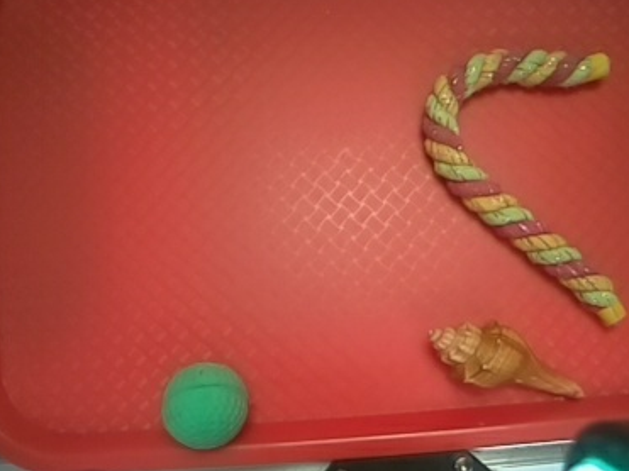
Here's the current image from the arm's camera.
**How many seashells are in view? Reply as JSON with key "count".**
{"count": 1}

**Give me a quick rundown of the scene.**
A red tray with a woven-looking surface texture holds a green ball, a brown spiral seashell and a twisted multicolored cane-shaped piece. The middle and upper left of the tray are empty. A bit of metallic and dark hardware shows along the bottom edge of the frame.

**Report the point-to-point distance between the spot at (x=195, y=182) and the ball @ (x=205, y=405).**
112 millimetres

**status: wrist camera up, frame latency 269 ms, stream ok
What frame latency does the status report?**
269 ms

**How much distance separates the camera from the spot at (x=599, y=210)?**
268 millimetres

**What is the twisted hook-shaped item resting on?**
the red tray

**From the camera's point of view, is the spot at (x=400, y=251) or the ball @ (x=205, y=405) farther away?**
the spot at (x=400, y=251)

